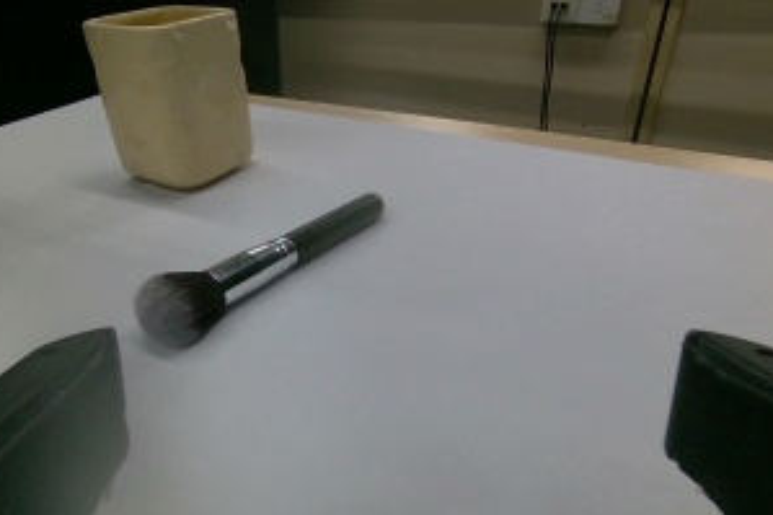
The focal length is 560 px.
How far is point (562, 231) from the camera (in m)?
0.322
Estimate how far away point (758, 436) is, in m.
0.073
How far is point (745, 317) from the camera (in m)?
0.249
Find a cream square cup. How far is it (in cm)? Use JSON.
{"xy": [166, 47], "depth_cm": 34.3}
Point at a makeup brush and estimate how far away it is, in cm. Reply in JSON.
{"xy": [184, 298], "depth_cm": 24.8}
